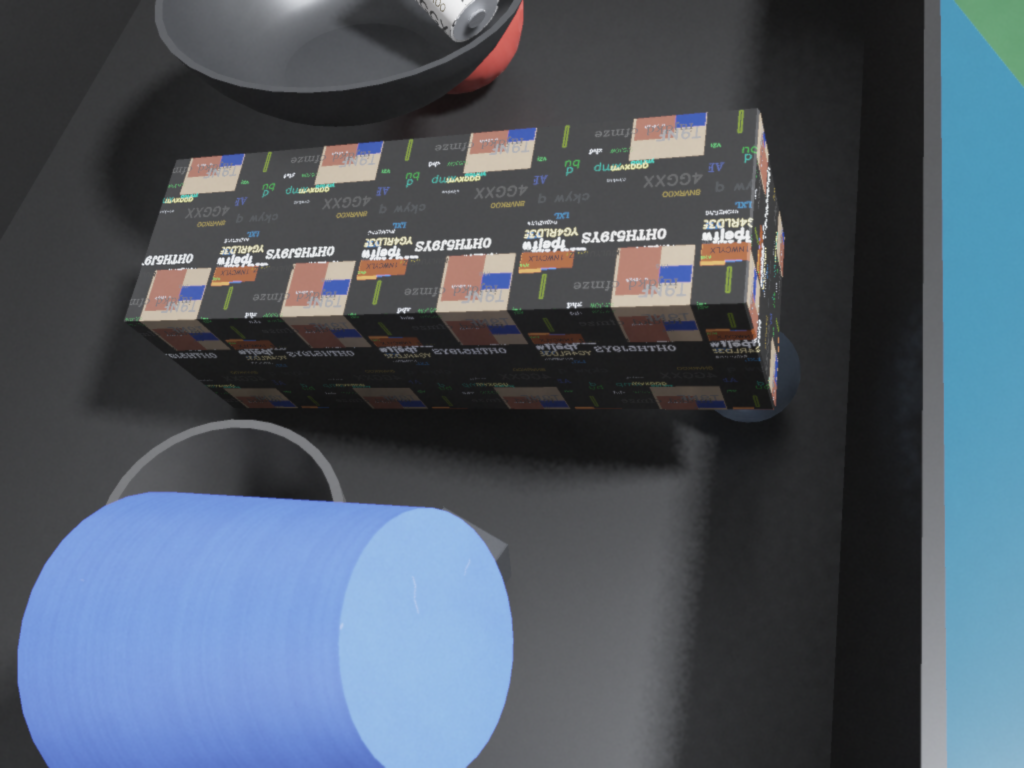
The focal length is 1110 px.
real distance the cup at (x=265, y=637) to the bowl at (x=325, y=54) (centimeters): 32.8
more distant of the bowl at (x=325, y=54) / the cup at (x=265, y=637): bowl
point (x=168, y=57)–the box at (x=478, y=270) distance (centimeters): 31.4
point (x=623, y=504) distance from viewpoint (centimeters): 42.9
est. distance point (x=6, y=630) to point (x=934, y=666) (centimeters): 32.4
